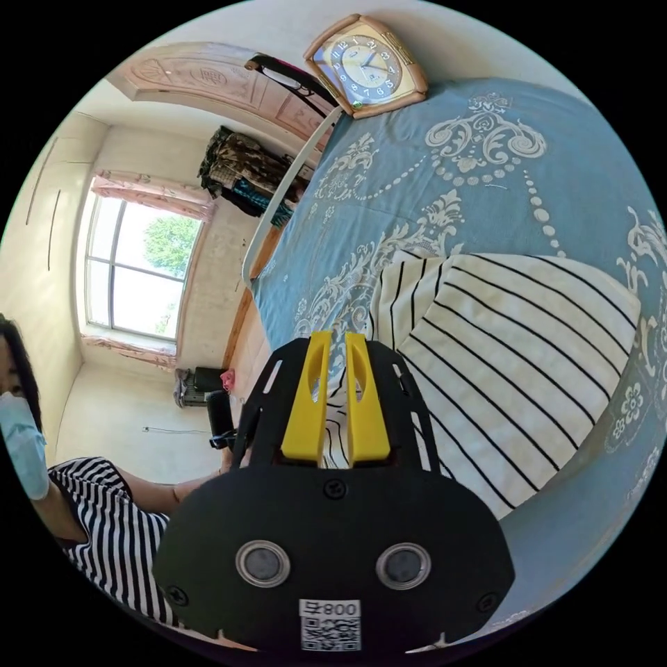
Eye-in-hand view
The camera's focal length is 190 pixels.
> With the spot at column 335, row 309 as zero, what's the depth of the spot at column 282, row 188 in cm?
Approximately 23.9 centimetres.
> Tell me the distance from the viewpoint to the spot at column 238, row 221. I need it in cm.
Approximately 243.2 centimetres.
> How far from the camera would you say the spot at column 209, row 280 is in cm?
Approximately 282.7 centimetres.
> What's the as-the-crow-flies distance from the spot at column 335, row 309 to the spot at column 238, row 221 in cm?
Approximately 303.6 centimetres.
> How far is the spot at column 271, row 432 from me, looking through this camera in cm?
Approximately 6.4 centimetres.
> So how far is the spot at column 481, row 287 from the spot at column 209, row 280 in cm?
Approximately 364.1 centimetres.
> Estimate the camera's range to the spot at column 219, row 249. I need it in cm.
Approximately 259.5 centimetres.
